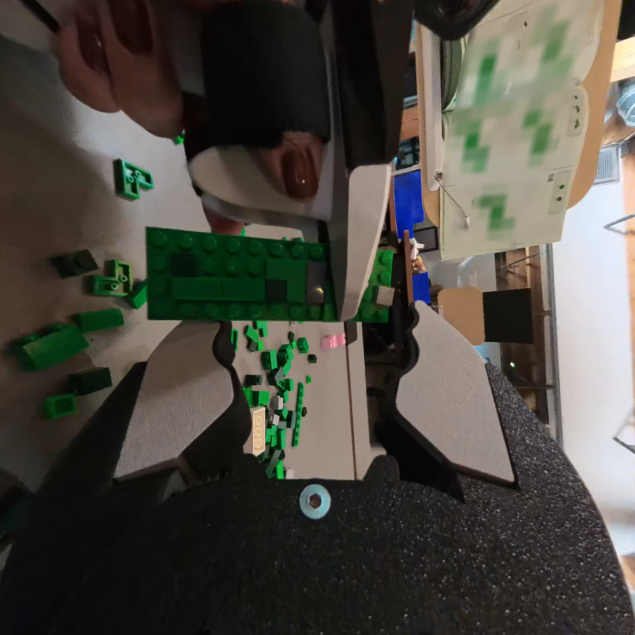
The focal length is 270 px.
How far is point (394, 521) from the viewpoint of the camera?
0.153 ft

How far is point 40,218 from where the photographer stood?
0.096 m

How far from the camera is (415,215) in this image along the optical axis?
190.7 cm

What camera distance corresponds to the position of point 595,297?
3019mm

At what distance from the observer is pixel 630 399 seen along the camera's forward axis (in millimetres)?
2938

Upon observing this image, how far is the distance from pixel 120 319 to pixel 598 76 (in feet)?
1.862

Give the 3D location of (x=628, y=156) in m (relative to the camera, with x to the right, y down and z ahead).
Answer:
(3.304, -1.711, 2.827)

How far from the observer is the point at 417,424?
0.220 ft

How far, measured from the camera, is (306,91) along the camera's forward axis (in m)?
0.067

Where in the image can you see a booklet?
(498,137)

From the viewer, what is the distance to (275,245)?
100mm

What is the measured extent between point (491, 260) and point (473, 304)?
244.6 cm

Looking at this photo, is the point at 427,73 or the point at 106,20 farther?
the point at 427,73

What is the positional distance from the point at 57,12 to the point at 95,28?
0.44 inches

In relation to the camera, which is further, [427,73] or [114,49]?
[427,73]

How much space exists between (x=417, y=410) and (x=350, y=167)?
0.071 meters

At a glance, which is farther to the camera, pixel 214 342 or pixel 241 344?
pixel 241 344

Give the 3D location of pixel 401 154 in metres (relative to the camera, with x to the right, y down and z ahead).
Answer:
(0.904, -1.767, 2.885)
